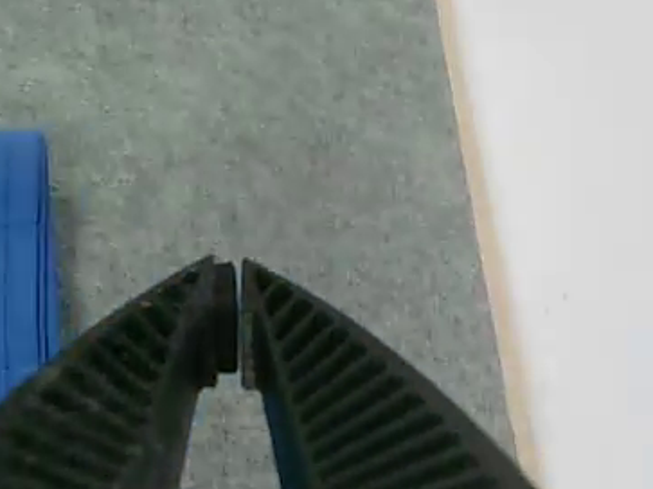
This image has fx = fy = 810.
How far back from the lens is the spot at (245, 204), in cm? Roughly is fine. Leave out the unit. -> 40
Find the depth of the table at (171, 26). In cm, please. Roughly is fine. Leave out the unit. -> 40
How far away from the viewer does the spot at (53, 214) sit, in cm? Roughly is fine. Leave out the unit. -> 35
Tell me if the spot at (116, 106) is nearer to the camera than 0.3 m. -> No.
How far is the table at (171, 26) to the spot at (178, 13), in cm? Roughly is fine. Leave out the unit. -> 1
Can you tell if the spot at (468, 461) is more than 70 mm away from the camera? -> Yes.
